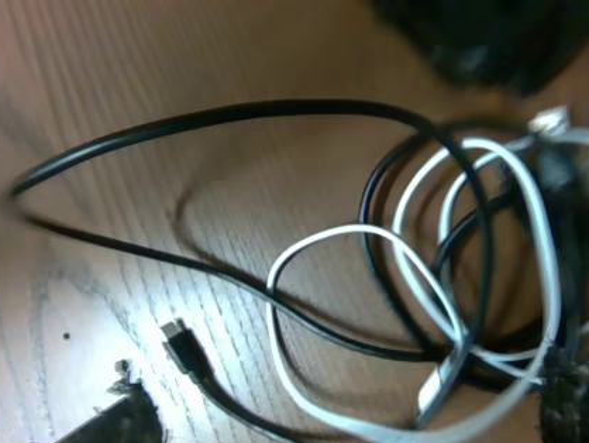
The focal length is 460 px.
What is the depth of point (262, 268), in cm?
21.8
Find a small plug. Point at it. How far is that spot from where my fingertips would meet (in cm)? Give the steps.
Where the fingertips would meet: pixel (335, 419), depth ≈ 9.5 cm
Small plug: pixel (186, 352), depth ≈ 22.4 cm
Forward = object depth - fingertip depth = 22.4 - 9.5 = 12.9 cm
Right of the fingertips ≈ -7.3 cm
Down from the fingertips ≈ 1.4 cm
Total distance = √(forward² + right² + down²) = √(12.9² + (-7.3)² + 1.4²) = 14.9 cm
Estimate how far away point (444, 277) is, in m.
0.20
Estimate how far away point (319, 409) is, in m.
0.21
